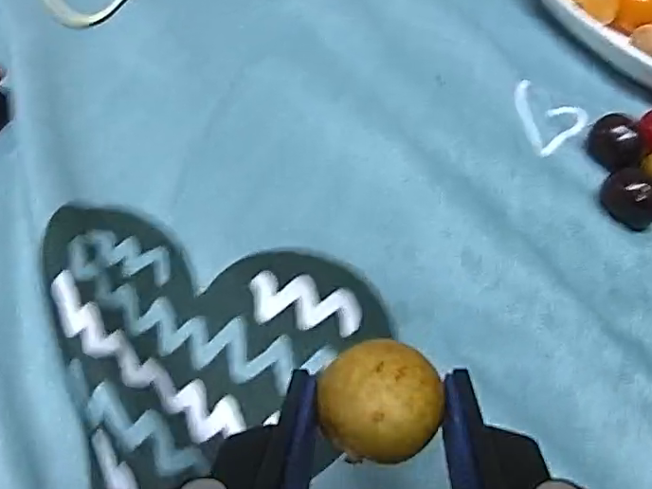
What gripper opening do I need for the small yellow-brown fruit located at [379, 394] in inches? 1.0 inches
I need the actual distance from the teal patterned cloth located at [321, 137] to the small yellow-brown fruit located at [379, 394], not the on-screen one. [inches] 7.2 inches
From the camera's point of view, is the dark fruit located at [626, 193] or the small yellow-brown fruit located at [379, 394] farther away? The dark fruit
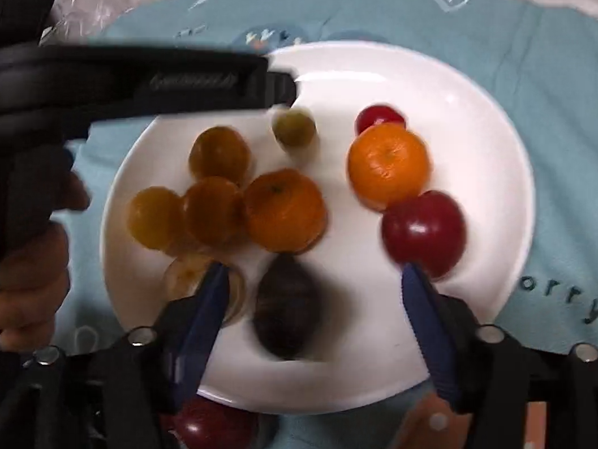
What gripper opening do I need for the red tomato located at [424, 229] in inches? 1.5 inches
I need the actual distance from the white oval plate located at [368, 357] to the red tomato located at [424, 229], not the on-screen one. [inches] 2.5 inches
